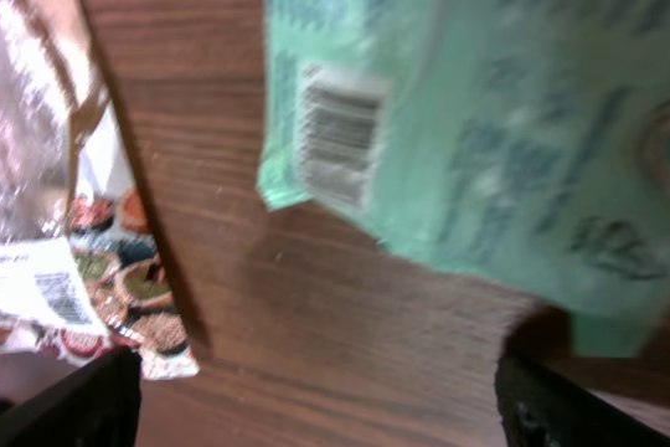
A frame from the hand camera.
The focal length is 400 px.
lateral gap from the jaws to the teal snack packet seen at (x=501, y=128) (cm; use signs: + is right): 3
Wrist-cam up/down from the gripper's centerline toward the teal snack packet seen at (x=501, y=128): up
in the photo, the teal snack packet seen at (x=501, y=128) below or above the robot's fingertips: above
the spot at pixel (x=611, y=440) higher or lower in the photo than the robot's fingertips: lower
